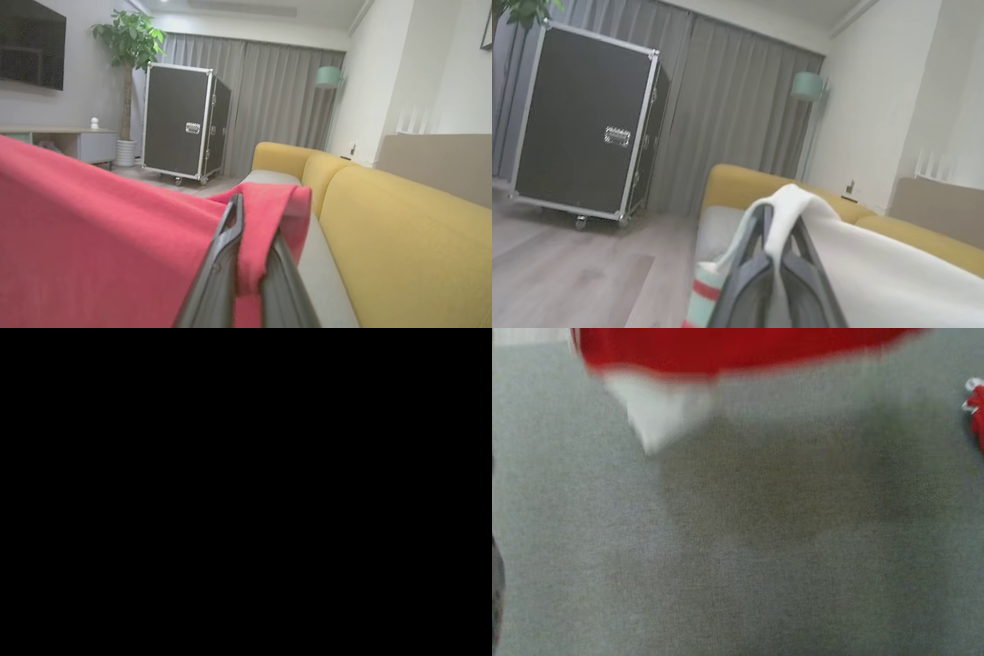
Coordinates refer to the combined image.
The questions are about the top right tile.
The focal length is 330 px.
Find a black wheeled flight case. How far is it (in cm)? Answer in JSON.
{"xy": [586, 126], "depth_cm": 212.9}
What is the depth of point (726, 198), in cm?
265.9
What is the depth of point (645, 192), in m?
3.04
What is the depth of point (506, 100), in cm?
294.0
